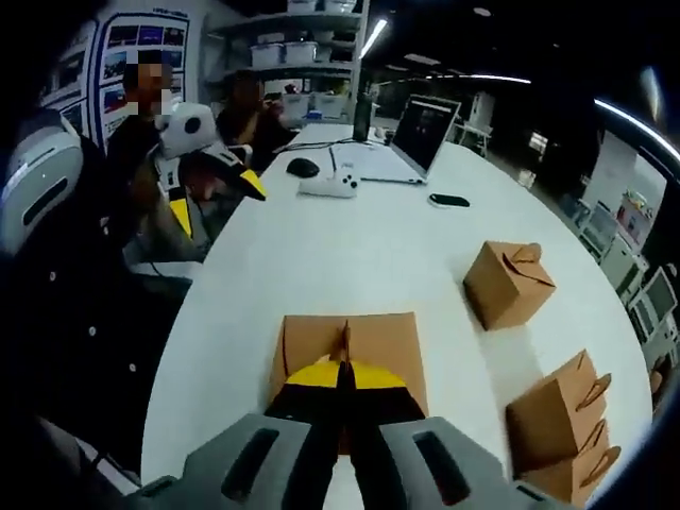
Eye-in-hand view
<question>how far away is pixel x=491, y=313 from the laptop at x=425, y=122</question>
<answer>0.597m</answer>
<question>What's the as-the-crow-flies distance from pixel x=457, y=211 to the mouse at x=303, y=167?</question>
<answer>0.406m</answer>
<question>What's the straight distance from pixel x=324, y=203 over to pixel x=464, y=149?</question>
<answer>1.344m</answer>
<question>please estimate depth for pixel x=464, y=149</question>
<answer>1.262m</answer>
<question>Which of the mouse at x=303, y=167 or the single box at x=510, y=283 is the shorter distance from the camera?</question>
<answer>the single box</answer>
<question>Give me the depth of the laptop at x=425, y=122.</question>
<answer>0.576m</answer>
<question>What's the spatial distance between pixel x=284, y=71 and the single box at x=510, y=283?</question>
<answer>2.459m</answer>
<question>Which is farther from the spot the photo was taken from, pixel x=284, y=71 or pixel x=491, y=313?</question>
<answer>pixel x=284, y=71</answer>
